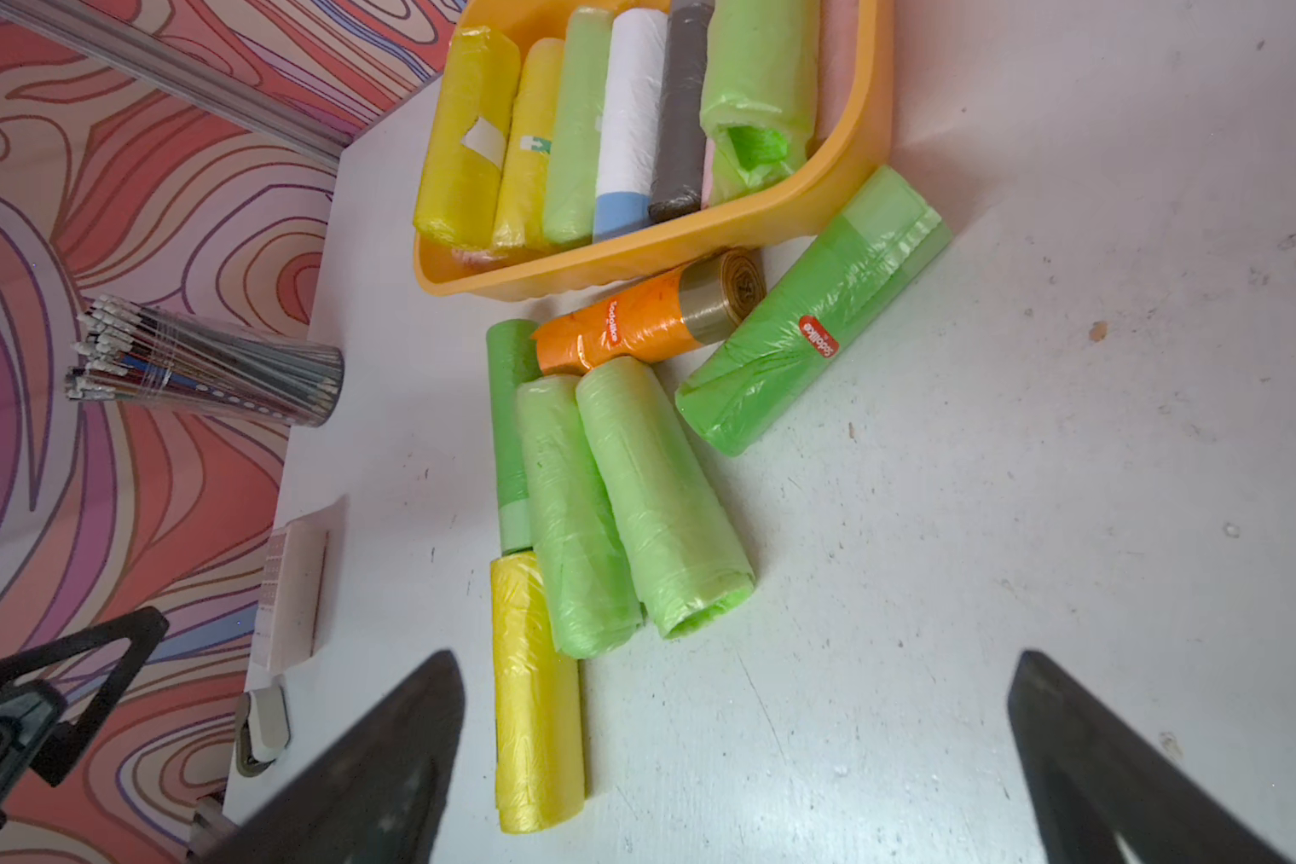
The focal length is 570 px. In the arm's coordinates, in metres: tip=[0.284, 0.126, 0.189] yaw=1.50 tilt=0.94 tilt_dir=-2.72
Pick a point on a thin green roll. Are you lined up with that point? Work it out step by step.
Thin green roll: at (759, 104)
Spot straight below the gripper: (971, 615)
Offset right in the image ≈ -0.041 m
Offset up in the image ≈ 0.188 m
Image right, in the arm's axes = (cos(yaw), sin(yaw)) = (cos(1.50), sin(1.50)) = (0.071, 0.997)
Image up, in the arm's axes = (-sin(yaw), cos(yaw)) = (-0.997, 0.071)
Move = offset right × image right + offset up × image up = -0.041 × (0.071, 0.997) + 0.188 × (-0.997, 0.071) = (-0.190, -0.028) m
Goal = tip + move = (0.284, 0.126) + (-0.190, -0.028) = (0.094, 0.098) m
Length of the move = √((-0.190)² + (-0.028)²) = 0.192 m
Lined up (within 0.02 m)? 0.192 ≥ 0.02, so no
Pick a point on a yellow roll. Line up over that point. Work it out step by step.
Yellow roll: at (537, 675)
Spot straight below the gripper: (971, 615)
Offset right in the image ≈ -0.232 m
Offset up in the image ≈ -0.037 m
Image right, in the arm's axes = (cos(yaw), sin(yaw)) = (cos(1.50), sin(1.50)) = (0.071, 0.997)
Image up, in the arm's axes = (-sin(yaw), cos(yaw)) = (-0.997, 0.071)
Move = offset right × image right + offset up × image up = -0.232 × (0.071, 0.997) + (-0.037) × (-0.997, 0.071) = (0.020, -0.234) m
Goal = tip + move = (0.284, 0.126) + (0.020, -0.234) = (0.304, -0.108) m
Length of the move = √(0.020² + (-0.234)²) = 0.235 m
Lined up before the move (within 0.02 m)? 0.235 ≥ 0.02, so no
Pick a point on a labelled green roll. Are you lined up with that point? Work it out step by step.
Labelled green roll: at (594, 605)
Spot straight below the gripper: (971, 615)
Offset right in the image ≈ -0.180 m
Offset up in the image ≈ -0.001 m
Image right, in the arm's axes = (cos(yaw), sin(yaw)) = (cos(1.50), sin(1.50)) = (0.071, 0.997)
Image up, in the arm's axes = (-sin(yaw), cos(yaw)) = (-0.997, 0.071)
Move = offset right × image right + offset up × image up = -0.180 × (0.071, 0.997) + (-0.001) × (-0.997, 0.071) = (-0.012, -0.180) m
Goal = tip + move = (0.284, 0.126) + (-0.012, -0.180) = (0.272, -0.054) m
Length of the move = √((-0.012)² + (-0.180)²) = 0.180 m
Lined up (within 0.02 m)? 0.180 ≥ 0.02, so no
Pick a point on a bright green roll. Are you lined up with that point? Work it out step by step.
Bright green roll: at (884, 235)
Spot straight below the gripper: (971, 615)
Offset right in the image ≈ -0.009 m
Offset up in the image ≈ 0.146 m
Image right, in the arm's axes = (cos(yaw), sin(yaw)) = (cos(1.50), sin(1.50)) = (0.071, 0.997)
Image up, in the arm's axes = (-sin(yaw), cos(yaw)) = (-0.997, 0.071)
Move = offset right × image right + offset up × image up = -0.009 × (0.071, 0.997) + 0.146 × (-0.997, 0.071) = (-0.146, 0.001) m
Goal = tip + move = (0.284, 0.126) + (-0.146, 0.001) = (0.138, 0.127) m
Length of the move = √((-0.146)² + 0.001²) = 0.146 m
Lined up (within 0.02 m)? 0.146 ≥ 0.02, so no
